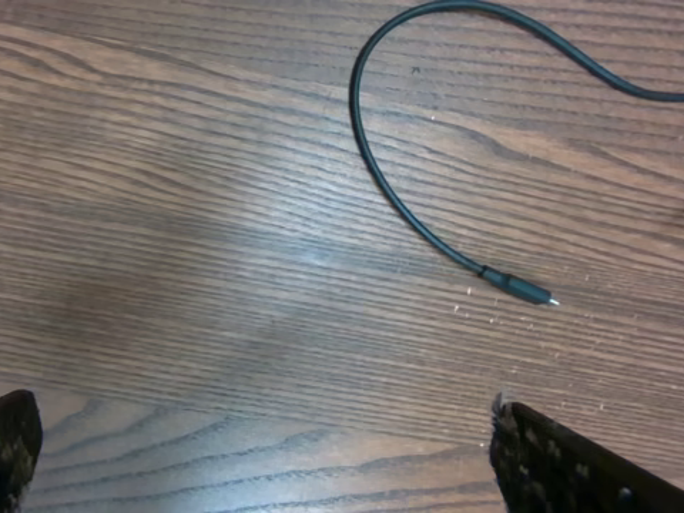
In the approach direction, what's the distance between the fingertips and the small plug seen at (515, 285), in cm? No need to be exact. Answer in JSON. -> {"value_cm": 13}
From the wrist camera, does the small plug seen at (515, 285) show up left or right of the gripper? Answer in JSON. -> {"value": "right"}
